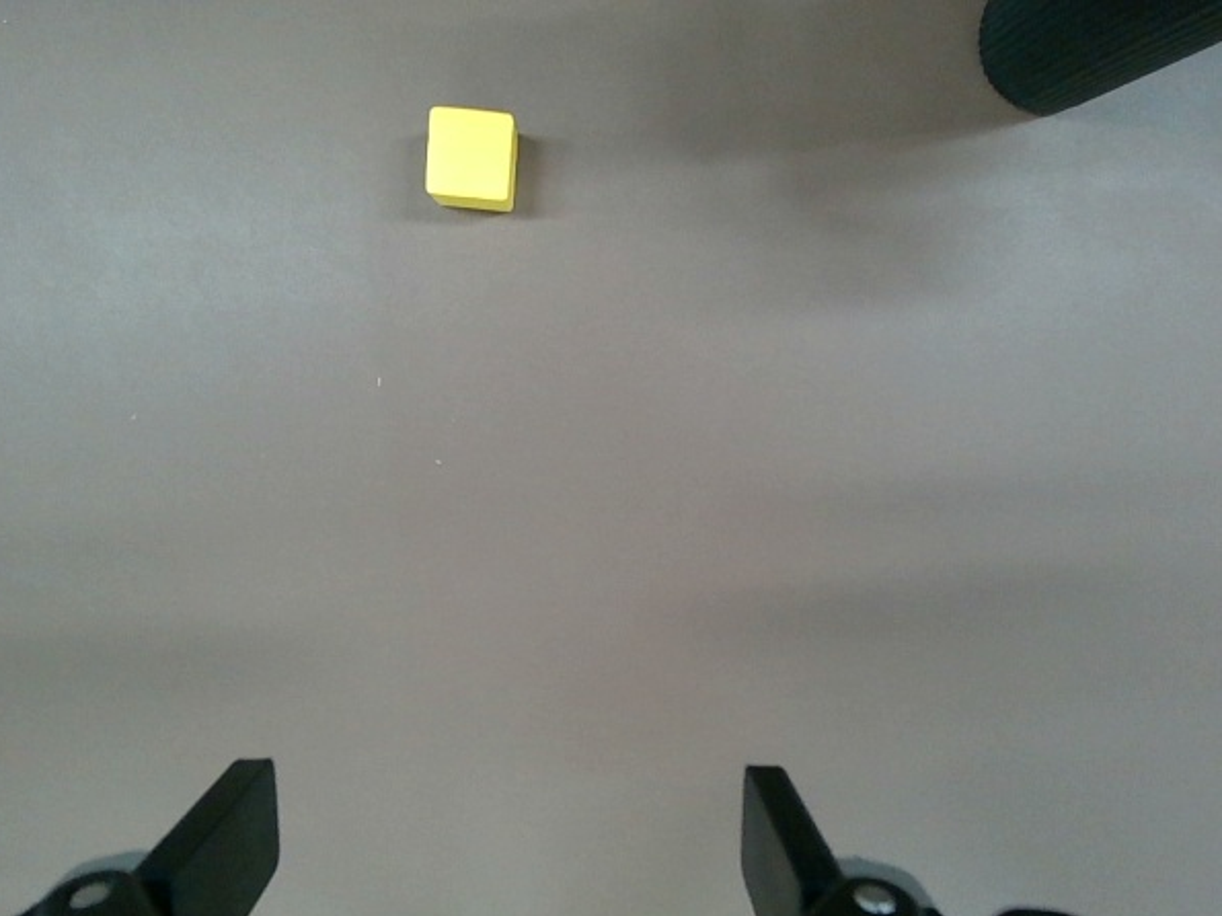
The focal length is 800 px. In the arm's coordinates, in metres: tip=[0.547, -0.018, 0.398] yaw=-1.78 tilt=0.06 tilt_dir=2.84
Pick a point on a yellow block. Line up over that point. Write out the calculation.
Yellow block: at (471, 142)
Going straight down, the gripper lands at: (552, 482)
Error right in the image: about -0.045 m
Error up in the image: about 0.213 m
Image right, in the arm's axes = (cos(yaw), sin(yaw)) = (cos(-1.78), sin(-1.78)) = (-0.208, -0.978)
Image up, in the arm's axes = (-sin(yaw), cos(yaw)) = (0.978, -0.208)
Move = error right * image right + error up * image up = -0.045 * (-0.208, -0.978) + 0.213 * (0.978, -0.208) = (0.218, 0.000) m
Goal = tip + move = (0.547, -0.018) + (0.218, 0.000) = (0.765, -0.018) m
Distance to move = sqrt(0.218^2 + 0.000^2) = 0.218 m
Already lined up (within 0.02 m)? 0.218 >= 0.02, so no
